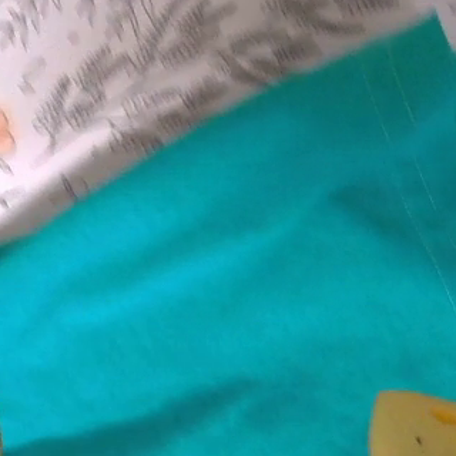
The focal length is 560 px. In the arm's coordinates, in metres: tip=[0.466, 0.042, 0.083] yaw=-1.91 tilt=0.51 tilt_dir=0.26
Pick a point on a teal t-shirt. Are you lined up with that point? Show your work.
Teal t-shirt: at (184, 349)
Spot straight below the gripper: (251, 332)
Gap right in the picture: about -0.019 m
Gap up in the picture: about -0.006 m
Picture right, in the arm's axes = (cos(yaw), sin(yaw)) = (cos(-1.91), sin(-1.91)) = (-0.333, -0.943)
Picture up, in the arm's axes = (-sin(yaw), cos(yaw)) = (0.943, -0.333)
Move = gap right * picture right + gap up * picture up = -0.019 * (-0.333, -0.943) + (-0.006) * (0.943, -0.333) = (0.001, 0.020) m
Goal = tip + move = (0.466, 0.042) + (0.001, 0.020) = (0.467, 0.062) m
Length of the move = sqrt(0.001^2 + 0.020^2) = 0.02002 m
Lined up (within 0.02 m)? 0.02002 >= 0.02, so no
